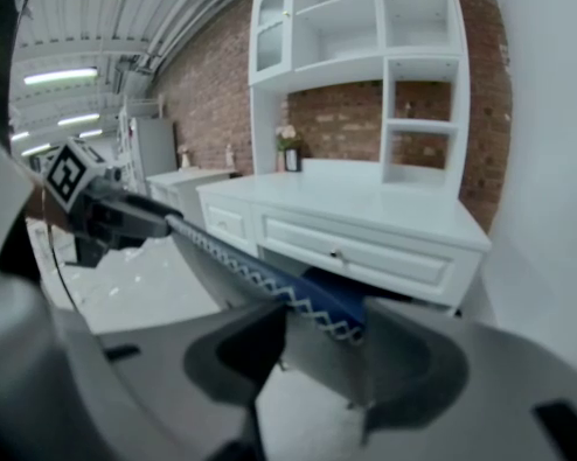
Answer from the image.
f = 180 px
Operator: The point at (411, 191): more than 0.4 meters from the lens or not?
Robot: yes
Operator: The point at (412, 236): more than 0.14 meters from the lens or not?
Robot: yes
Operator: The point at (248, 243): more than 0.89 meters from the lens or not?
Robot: no
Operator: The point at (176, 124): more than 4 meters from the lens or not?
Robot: no
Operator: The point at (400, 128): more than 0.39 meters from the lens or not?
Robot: yes
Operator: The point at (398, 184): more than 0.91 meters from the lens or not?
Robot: no
